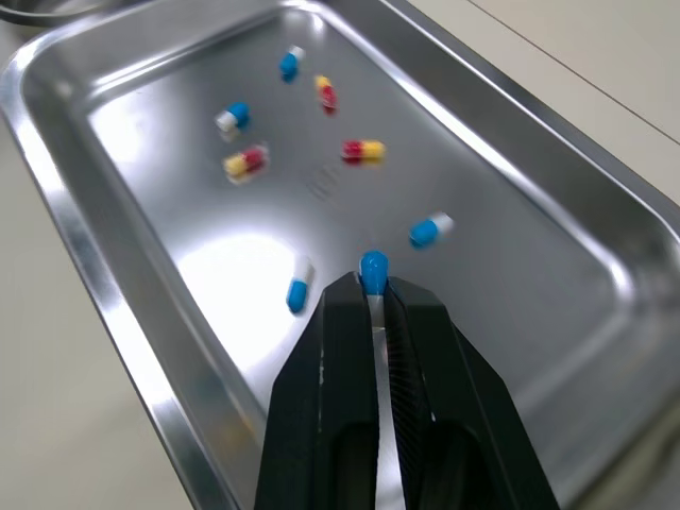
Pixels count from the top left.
Between the surface at (164, 407) and the surface at (207, 72), the more distant from the lens is the surface at (207, 72).
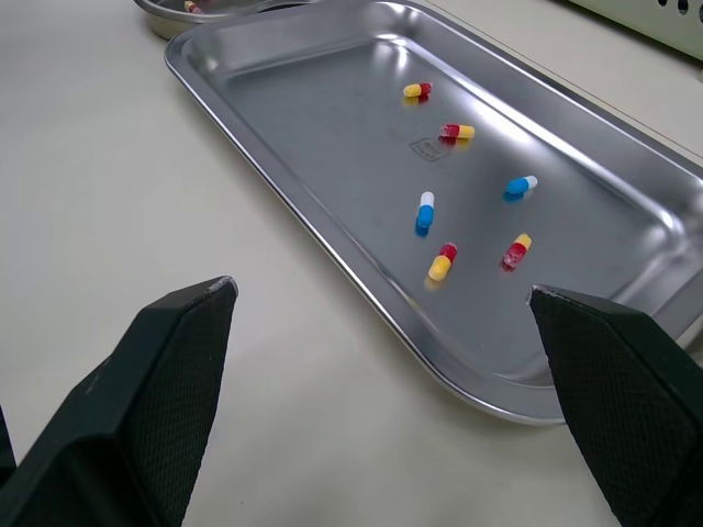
Between the surface at (294, 243) and the surface at (401, 345), the more distant from the lens is the surface at (294, 243).
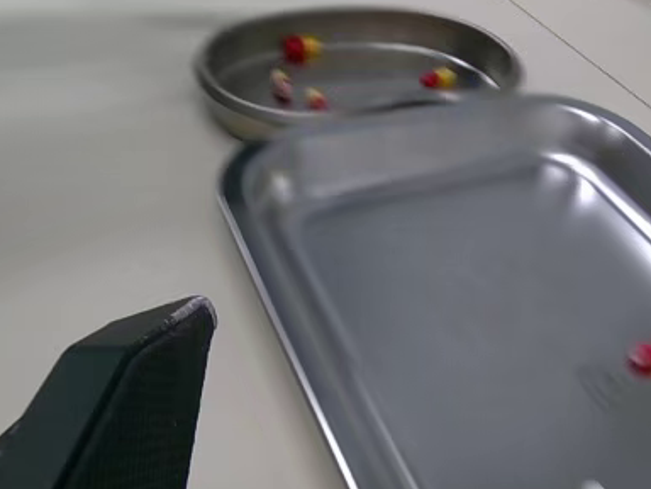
Between the surface at (521, 219) and the surface at (170, 350), the more distant from the lens is the surface at (521, 219).
